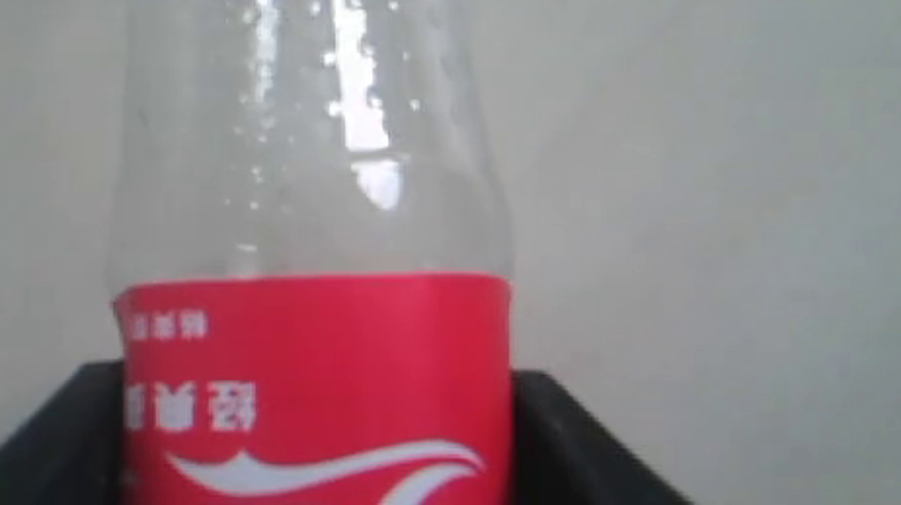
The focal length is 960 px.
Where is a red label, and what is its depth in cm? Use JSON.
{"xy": [316, 420], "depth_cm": 9.1}
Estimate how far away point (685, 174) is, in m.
0.172
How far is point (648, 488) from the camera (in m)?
0.089
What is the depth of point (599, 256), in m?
0.175
